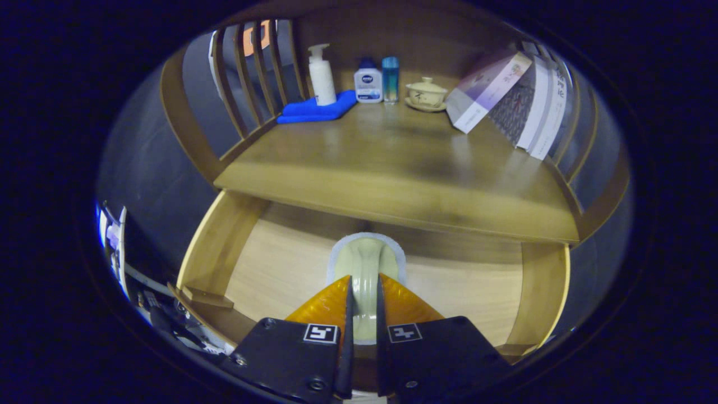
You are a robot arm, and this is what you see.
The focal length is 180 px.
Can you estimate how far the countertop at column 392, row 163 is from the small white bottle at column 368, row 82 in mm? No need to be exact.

Approximately 260 mm

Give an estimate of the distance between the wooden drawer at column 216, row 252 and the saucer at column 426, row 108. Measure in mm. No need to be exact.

Approximately 467 mm

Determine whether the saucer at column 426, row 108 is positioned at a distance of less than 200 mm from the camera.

No

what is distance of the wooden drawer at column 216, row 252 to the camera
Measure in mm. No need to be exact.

Approximately 197 mm

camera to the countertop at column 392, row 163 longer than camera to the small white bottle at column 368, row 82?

No

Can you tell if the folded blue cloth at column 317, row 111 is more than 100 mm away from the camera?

Yes

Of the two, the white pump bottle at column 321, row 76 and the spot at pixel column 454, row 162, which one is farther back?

The white pump bottle at column 321, row 76

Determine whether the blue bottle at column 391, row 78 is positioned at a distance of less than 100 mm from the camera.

No

